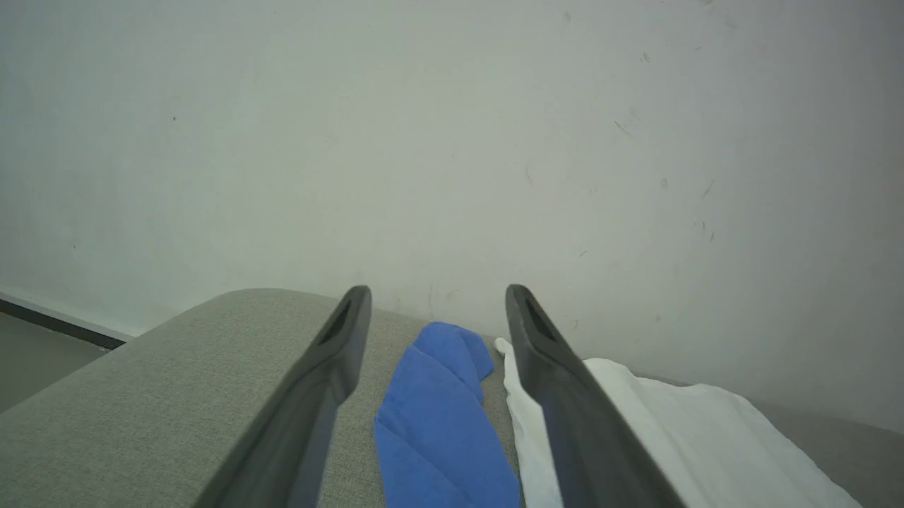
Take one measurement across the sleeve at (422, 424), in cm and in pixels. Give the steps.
Real size: about 9.2 cm
Endpoints: (374, 433), (485, 413)
Size in the image = sqrt((485 - 374)^2 + (433 - 413)^2) = 113 px
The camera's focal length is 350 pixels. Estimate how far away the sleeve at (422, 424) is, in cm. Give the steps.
Distance = focal length * real size / size in the image = 350 * 9.2 / 113 = 28.5 cm
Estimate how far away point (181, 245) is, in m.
0.670
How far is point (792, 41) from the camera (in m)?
0.425
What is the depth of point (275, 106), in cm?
55.6
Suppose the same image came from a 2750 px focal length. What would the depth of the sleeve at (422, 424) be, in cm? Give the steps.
Distance = focal length * real size / size in the image = 2750 * 9.2 / 113 = 223.9 cm
